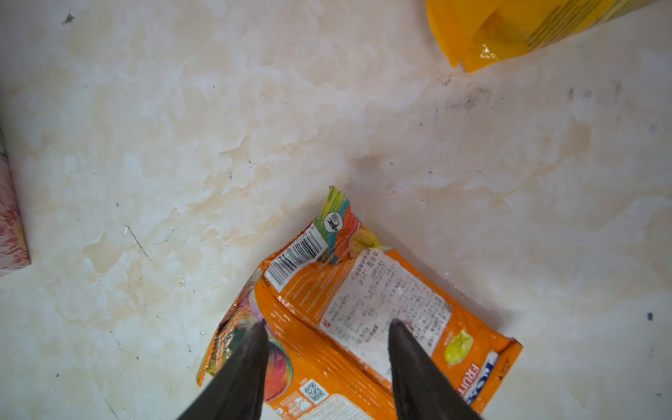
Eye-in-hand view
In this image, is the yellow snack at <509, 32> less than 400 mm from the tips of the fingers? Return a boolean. true
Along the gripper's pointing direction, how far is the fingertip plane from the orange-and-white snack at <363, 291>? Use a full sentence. The along-axis distance from the fingertips to the orange-and-white snack at <363, 291> works out to 30 mm.
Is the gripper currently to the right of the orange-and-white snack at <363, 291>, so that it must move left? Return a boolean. false
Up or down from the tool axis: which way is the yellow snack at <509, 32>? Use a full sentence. In the tool frame, the vertical direction toward the yellow snack at <509, 32> is up.
